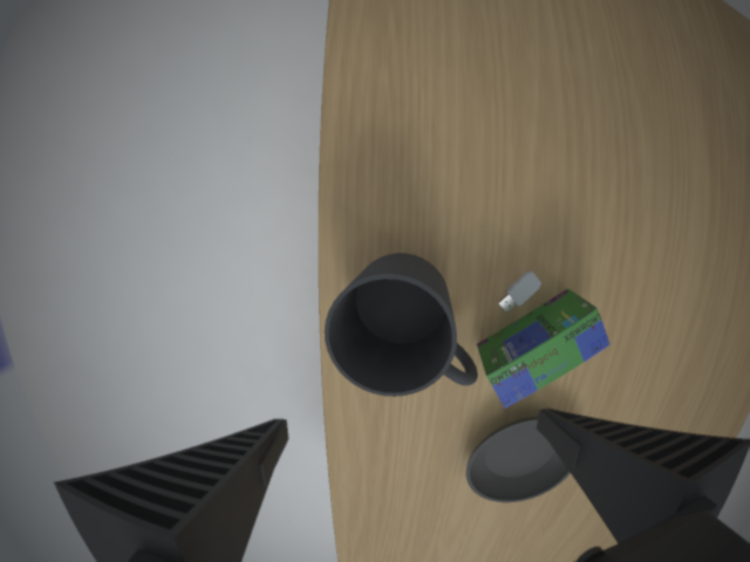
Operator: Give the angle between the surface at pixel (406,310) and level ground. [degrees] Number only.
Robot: 0
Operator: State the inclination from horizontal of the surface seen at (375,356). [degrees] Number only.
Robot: 90
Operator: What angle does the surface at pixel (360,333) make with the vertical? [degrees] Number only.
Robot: 0
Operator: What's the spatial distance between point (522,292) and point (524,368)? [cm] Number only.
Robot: 7.0
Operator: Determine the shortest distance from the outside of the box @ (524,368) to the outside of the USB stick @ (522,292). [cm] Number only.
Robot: 1.3
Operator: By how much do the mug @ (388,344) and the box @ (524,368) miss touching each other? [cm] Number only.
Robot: 0.5
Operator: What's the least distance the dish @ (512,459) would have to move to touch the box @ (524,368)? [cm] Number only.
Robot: 5.2
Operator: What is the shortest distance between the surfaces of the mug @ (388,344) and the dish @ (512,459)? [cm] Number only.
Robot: 8.8
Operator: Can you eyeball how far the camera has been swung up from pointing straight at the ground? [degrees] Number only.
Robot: 16
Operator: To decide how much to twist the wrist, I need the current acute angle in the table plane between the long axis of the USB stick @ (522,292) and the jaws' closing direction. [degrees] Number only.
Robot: 45
